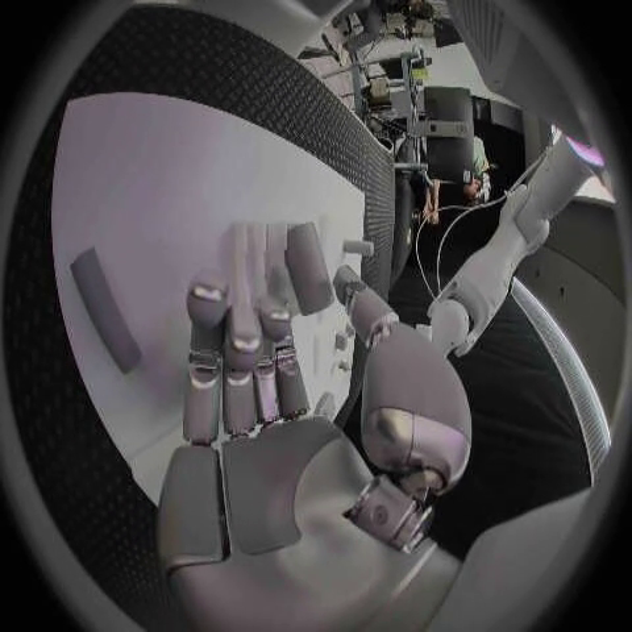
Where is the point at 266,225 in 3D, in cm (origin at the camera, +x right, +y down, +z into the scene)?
(-3.7, -5.9, 13.6)

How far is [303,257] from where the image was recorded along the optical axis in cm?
14.0

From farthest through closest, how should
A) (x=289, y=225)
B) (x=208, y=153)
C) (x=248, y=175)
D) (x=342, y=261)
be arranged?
1. (x=342, y=261)
2. (x=289, y=225)
3. (x=248, y=175)
4. (x=208, y=153)

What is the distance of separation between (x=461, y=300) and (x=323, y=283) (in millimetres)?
356

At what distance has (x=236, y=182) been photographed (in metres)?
0.105

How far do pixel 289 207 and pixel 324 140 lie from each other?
10.5 centimetres

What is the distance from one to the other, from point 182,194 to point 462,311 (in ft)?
1.436

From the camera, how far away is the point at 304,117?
0.144 meters

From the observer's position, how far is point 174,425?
0.094 m

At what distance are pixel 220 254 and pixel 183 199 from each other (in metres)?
0.038

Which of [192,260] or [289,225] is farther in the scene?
[289,225]

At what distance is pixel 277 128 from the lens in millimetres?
121

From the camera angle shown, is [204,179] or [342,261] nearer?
[204,179]

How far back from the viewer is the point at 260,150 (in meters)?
0.114

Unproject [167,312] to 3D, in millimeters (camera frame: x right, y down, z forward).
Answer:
(-86, -1, 85)

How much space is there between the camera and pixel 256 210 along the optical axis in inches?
4.88

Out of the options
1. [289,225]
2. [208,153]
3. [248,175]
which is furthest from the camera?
[289,225]

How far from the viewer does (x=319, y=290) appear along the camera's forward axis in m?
0.147

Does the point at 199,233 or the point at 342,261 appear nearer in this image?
the point at 199,233

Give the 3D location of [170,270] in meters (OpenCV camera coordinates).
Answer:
(-0.082, -0.021, 0.082)

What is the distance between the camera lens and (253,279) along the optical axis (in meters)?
0.135

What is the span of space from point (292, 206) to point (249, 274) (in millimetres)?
69
